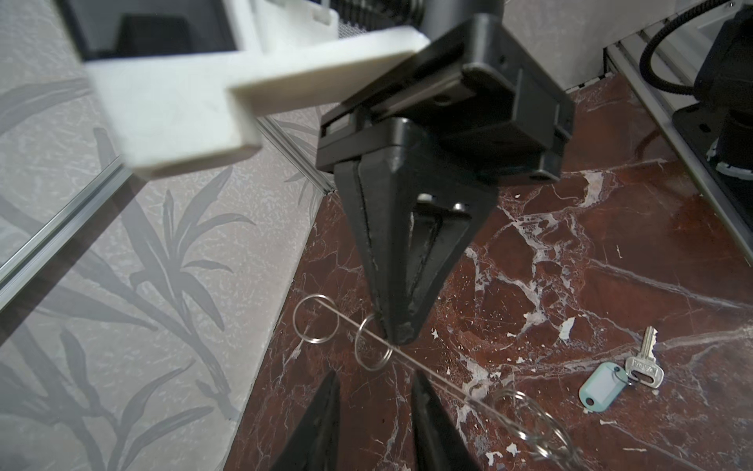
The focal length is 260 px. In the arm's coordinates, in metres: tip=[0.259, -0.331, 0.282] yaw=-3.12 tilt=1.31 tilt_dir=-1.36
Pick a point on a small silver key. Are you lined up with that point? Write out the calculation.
Small silver key: at (641, 364)
Spot straight below the gripper: (535, 464)
Gap right in the image ≈ 0.120 m
Gap up in the image ≈ 0.061 m
Image right, in the arm's axes = (cos(yaw), sin(yaw)) = (cos(-3.12), sin(-3.12)) = (-1.000, -0.022)
Image up, in the arm's axes = (-sin(yaw), cos(yaw)) = (0.022, -1.000)
Move = gap right × image right + gap up × image up = 0.120 × (-1.000, -0.022) + 0.061 × (0.022, -1.000) = (-0.119, -0.064) m
Goal = tip + move = (0.259, -0.331) + (-0.119, -0.064) = (0.140, -0.395) m
Distance to move = √((-0.119)² + (-0.064)²) = 0.135 m
Lined up (within 0.02 m)? 0.135 ≥ 0.02, so no
